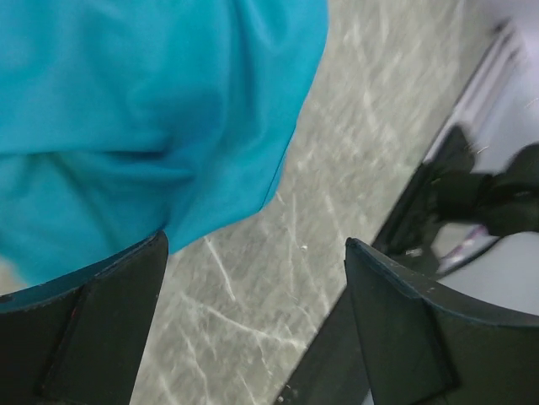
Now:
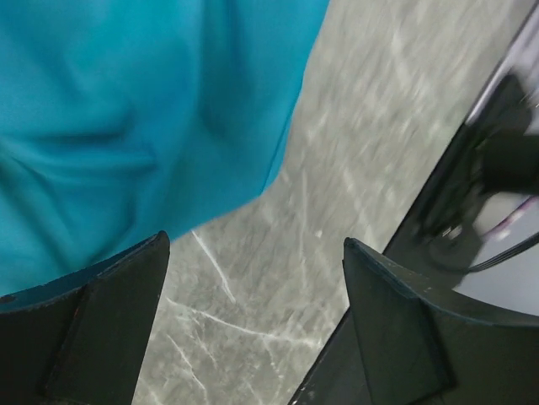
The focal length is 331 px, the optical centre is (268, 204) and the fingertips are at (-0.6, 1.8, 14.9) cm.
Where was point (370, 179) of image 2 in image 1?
[346, 204]
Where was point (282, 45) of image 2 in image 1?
[280, 95]
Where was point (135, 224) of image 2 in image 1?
[167, 227]
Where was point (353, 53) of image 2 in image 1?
[334, 105]
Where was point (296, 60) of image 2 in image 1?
[292, 107]
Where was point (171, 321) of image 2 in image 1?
[182, 312]
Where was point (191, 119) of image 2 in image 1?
[217, 146]
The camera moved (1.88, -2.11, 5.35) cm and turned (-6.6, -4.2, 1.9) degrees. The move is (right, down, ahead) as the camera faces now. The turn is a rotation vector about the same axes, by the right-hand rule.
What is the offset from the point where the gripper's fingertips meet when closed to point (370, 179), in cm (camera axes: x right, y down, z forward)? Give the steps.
Match in image 1: (346, 204)
Lens distortion: small
Without the rotation = (346, 204) rotated by (6.6, 4.2, -1.9) degrees = (372, 162)
Disparity in y = 162 - 179 = -17 px
Pixels from centre = 162 - 204 = -42 px
Depth = (focal length × move down - pixels from centre × move ahead) / disparity = (331 × (-2.11) - (-42) × 5.35) / (-17) = (-698.41 - (-224.7)) / (-17) = -473.71 / (-17) = 27.9 cm
Right of the camera = (x - centre x) × depth / focal length = (370 - 268) × 27.9 / 331 = 8.6 cm
Down from the camera = (y - centre y) × depth / focal length = (179 - 204) × 27.9 / 331 = -2.1 cm
Offset = (right, down, depth) - fingertips = (8.6, -2.1, 27.9) - (-0.6, 1.8, 14.9) = (9.2, -3.9, 13.0) cm
Between the fingers? no
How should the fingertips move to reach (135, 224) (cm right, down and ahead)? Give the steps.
Match in image 1: (167, 227)
Lens distortion: small
Without the rotation = (167, 227) rotated by (6.6, 4.2, -1.9) degrees = (193, 192)
Disparity in x = 193 - 135 = 58 px
Pixels from centre = 193 - 268 = -75 px
Depth = (focal length × move right - pixels from centre × move ahead) / disparity = (331 × 1.88 - (-75) × 5.35) / 58 = (622.28 - (-401.25)) / 58 = 1023.53 / 58 = 17.6 cm
Right of the camera = (x - centre x) × depth / focal length = (135 - 268) × 17.6 / 331 = -7.1 cm
Down from the camera = (y - centre y) × depth / focal length = (224 - 204) × 17.6 / 331 = 1.1 cm
Offset = (right, down, depth) - fingertips = (-7.1, 1.1, 17.6) - (-0.6, 1.8, 14.9) = (-6.5, -0.7, 2.7) cm
Between the fingers? no
